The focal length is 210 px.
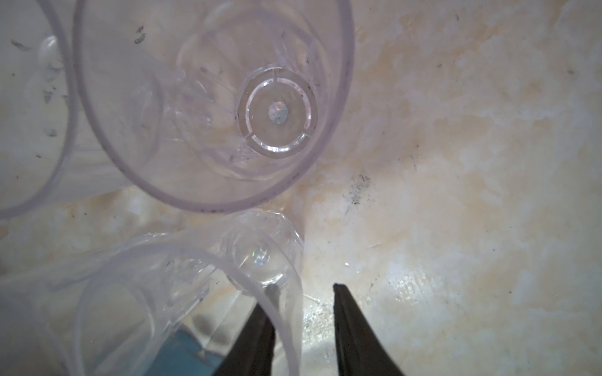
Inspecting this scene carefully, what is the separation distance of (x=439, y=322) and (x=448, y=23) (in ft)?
0.62

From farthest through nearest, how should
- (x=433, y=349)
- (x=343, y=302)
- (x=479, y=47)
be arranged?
(x=433, y=349) → (x=479, y=47) → (x=343, y=302)

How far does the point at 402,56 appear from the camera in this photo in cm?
13.8

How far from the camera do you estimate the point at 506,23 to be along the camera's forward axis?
129mm

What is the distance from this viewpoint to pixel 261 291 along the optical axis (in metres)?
0.16

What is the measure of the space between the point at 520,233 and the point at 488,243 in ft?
0.07

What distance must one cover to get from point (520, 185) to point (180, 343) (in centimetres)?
26.7

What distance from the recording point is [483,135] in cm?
13.7

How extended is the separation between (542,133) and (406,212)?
0.306 ft

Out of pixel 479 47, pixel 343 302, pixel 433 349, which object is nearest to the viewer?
pixel 343 302

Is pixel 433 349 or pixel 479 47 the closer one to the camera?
pixel 479 47

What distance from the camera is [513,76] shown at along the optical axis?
0.13 metres

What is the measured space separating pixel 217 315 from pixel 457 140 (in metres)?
0.22

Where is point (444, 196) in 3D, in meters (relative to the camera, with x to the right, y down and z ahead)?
(0.097, 0.007, 0.143)

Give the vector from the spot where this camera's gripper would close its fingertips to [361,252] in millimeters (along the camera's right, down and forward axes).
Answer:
(42, -5, 58)

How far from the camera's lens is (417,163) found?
0.469ft

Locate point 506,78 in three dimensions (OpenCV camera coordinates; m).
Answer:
(0.128, -0.063, 0.132)

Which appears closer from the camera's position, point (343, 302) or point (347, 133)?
point (343, 302)

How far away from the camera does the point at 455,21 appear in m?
0.13

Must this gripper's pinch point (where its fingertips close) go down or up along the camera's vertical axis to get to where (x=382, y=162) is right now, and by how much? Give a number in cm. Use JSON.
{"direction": "up", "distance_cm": 6.6}

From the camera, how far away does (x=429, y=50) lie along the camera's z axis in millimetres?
135

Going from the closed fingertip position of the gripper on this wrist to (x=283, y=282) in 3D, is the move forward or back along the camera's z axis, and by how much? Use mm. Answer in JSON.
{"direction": "forward", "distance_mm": 62}

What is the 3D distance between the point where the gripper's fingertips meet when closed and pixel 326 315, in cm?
8.1

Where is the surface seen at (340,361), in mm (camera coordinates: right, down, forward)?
(15, 67, 85)

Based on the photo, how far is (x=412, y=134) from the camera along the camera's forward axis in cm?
14.2

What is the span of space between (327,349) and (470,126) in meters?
0.18
